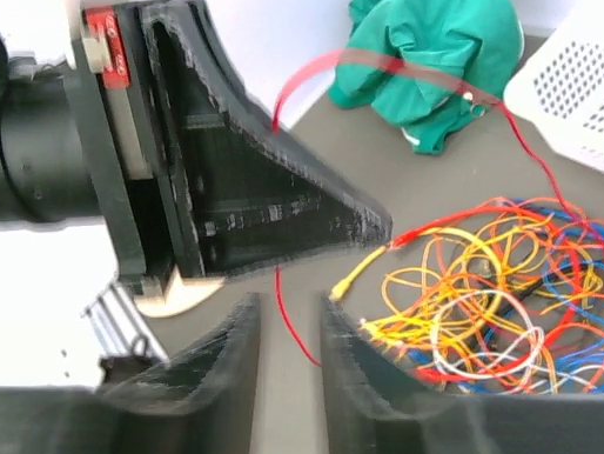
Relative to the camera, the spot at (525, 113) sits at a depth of 480 mm.
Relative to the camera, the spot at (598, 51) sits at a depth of 537 mm.
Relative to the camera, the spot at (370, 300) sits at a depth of 564 mm.
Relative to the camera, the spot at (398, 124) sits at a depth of 640 mm.
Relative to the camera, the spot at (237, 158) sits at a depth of 164 mm.
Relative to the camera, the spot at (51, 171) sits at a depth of 157 mm.
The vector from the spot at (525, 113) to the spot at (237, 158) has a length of 417 mm.
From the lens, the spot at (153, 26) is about 136 mm away.
